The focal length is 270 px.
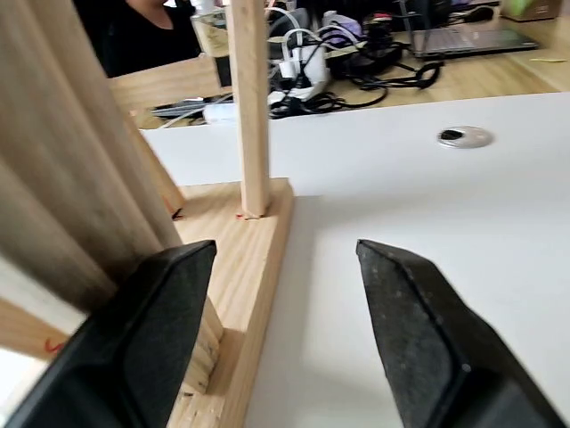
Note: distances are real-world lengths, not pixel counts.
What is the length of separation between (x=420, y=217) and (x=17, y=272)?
0.257 metres

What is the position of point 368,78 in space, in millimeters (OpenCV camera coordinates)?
(177, -319, 573)

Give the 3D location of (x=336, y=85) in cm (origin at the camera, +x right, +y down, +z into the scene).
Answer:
(11.6, -32.6, 61.1)

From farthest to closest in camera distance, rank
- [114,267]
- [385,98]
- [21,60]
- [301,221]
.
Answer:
[385,98] → [301,221] → [114,267] → [21,60]

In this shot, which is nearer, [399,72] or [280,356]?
[280,356]

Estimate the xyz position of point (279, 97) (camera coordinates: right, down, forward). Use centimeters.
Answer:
(-1.1, -25.8, 52.9)

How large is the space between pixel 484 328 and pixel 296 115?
492mm

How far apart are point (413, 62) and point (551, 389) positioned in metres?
0.693

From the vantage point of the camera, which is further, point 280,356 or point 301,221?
point 301,221

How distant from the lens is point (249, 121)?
0.659ft

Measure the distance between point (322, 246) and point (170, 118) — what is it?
0.599 metres

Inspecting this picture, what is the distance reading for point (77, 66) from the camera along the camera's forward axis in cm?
6.2

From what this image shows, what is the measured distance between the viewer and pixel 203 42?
555mm

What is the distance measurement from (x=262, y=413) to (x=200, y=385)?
4.1 cm

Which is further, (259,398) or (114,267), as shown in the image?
(259,398)

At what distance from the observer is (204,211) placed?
0.875 ft

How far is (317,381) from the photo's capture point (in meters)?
0.158

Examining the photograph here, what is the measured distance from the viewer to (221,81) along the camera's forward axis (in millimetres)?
192

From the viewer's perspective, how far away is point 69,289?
0.060m

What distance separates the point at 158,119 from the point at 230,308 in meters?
0.660

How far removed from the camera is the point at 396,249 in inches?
3.32

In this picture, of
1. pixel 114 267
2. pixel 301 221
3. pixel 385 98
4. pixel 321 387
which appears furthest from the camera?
pixel 385 98

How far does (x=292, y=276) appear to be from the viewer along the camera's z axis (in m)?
0.219
